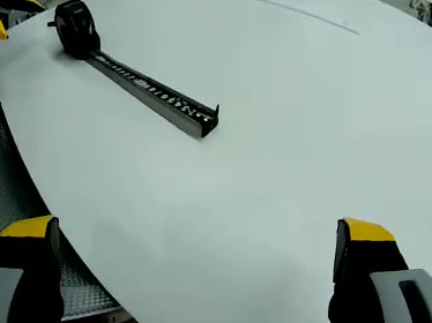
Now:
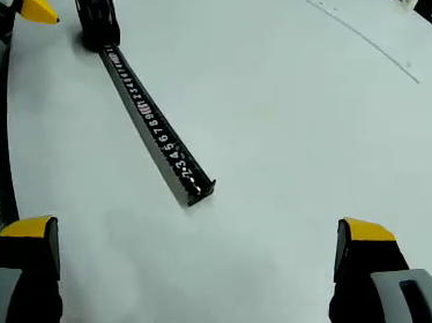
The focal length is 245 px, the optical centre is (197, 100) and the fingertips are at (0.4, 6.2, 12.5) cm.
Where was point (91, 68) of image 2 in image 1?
[81, 71]
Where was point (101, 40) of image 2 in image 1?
[85, 49]
